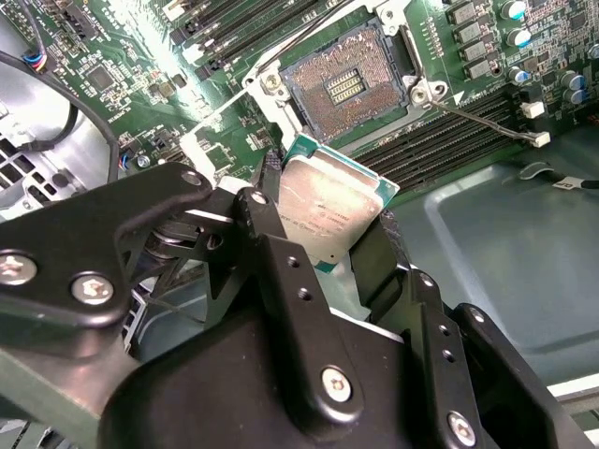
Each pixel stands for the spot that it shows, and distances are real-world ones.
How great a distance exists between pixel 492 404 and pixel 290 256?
0.065 m

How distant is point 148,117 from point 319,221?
140mm

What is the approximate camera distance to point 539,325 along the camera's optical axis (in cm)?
15.6

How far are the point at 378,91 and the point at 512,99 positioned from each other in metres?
0.076

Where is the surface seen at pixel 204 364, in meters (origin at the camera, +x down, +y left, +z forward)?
(0.024, 0.016, 0.062)

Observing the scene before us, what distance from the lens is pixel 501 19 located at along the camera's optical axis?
0.633 feet

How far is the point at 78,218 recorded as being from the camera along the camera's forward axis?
0.073 m

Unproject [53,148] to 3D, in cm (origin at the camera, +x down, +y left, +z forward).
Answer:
(-4.9, 16.1, 24.0)

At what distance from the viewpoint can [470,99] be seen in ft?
0.710

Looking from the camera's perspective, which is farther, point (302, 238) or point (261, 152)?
point (261, 152)

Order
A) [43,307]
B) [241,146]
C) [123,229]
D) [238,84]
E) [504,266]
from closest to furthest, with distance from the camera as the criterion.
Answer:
[43,307]
[123,229]
[504,266]
[238,84]
[241,146]

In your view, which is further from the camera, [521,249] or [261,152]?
[261,152]

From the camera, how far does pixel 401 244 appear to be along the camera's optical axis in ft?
0.456

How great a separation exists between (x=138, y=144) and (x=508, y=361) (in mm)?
226

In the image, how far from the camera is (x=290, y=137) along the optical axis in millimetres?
220

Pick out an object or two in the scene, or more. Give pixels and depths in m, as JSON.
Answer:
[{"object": "cpu", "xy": [327, 207], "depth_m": 0.145}]

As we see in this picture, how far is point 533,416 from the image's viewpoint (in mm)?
85

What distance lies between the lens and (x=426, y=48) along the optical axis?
0.201 m
